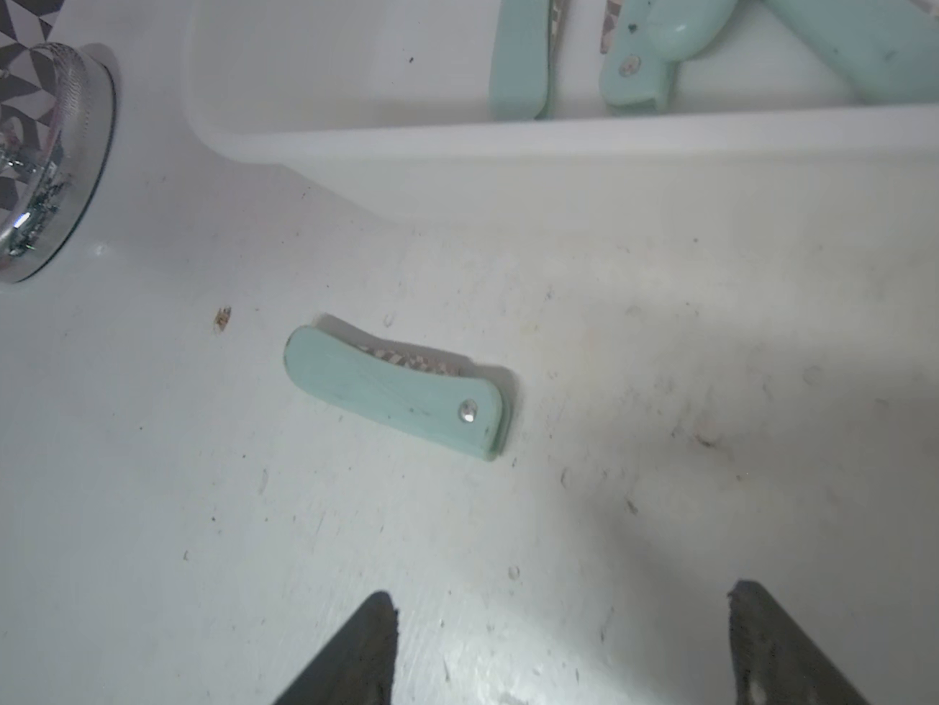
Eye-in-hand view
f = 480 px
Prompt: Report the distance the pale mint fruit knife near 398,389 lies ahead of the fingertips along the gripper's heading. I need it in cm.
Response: About 7.4 centimetres, forward only.

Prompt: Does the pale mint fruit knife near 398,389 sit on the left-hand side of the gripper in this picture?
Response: yes

